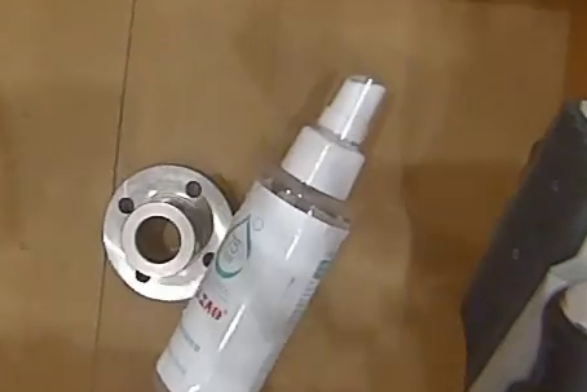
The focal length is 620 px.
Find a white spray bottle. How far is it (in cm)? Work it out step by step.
Pixel: (264, 259)
Opposite edges: (233, 219), (327, 272)
Apparent span = sqrt((327 - 233)**2 + (272 - 219)**2) = 108 px
Real span ~ 3.7 cm
Distance from the camera = focal length * real span / apparent span = 620 * 3.7 / 108 = 21.2 cm
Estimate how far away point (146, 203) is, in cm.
23.5
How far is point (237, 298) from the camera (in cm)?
21.1
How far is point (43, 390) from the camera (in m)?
0.27
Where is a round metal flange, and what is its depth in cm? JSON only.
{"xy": [160, 233], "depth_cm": 25.1}
